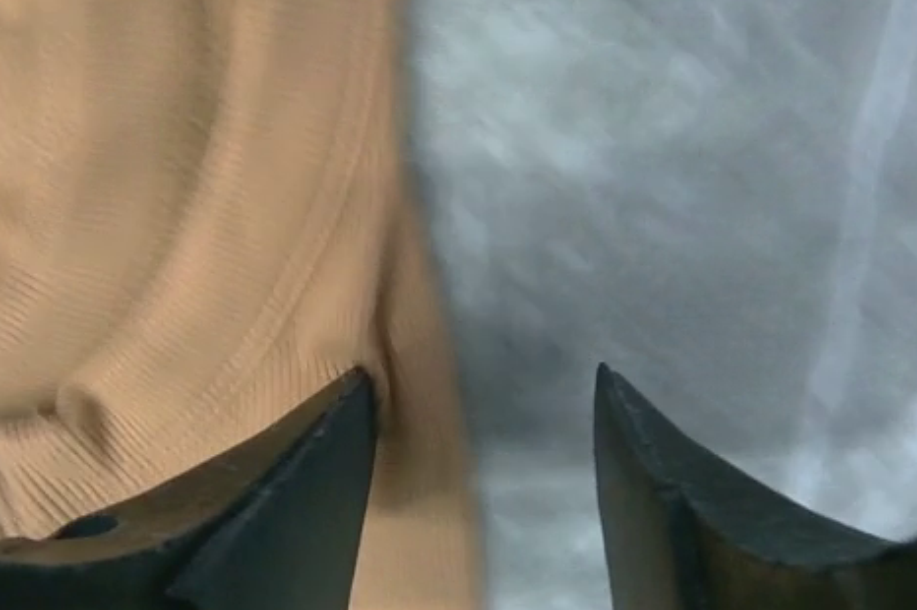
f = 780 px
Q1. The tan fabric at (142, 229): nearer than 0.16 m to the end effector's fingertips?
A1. Yes.

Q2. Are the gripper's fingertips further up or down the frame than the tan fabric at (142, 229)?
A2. Down.

